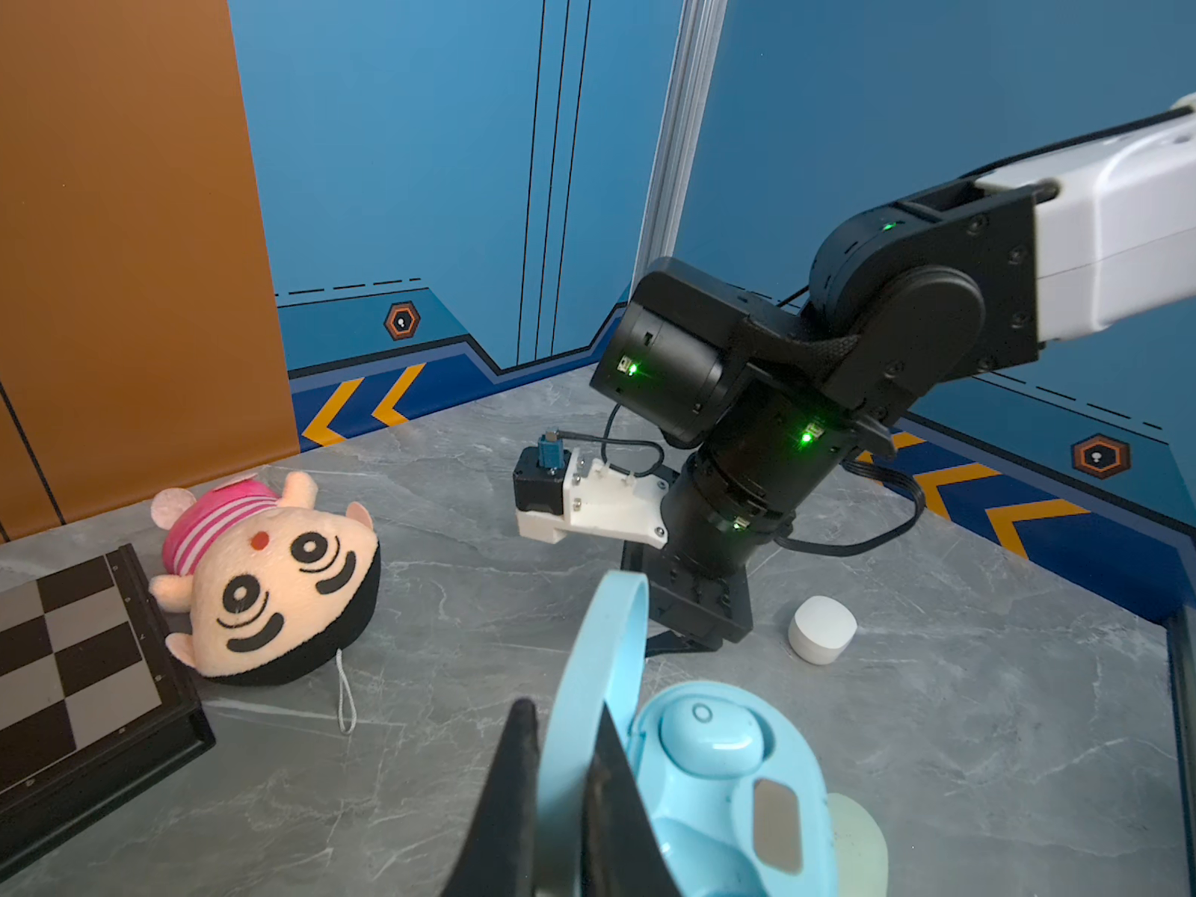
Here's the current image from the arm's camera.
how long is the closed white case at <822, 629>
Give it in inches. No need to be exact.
2 in
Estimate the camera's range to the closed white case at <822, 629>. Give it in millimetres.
401 mm
